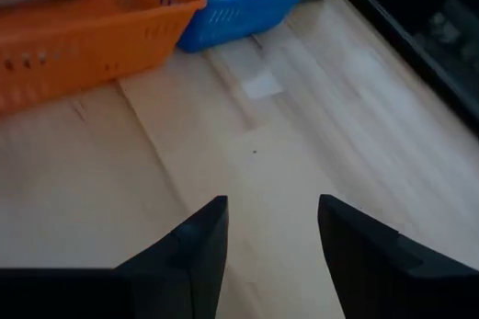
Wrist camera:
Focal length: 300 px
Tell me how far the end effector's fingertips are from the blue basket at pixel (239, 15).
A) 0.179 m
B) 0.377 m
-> A
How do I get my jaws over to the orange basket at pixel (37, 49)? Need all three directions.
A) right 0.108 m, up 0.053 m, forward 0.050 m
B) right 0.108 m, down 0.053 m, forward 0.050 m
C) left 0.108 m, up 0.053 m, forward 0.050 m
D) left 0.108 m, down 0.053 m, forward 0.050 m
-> C
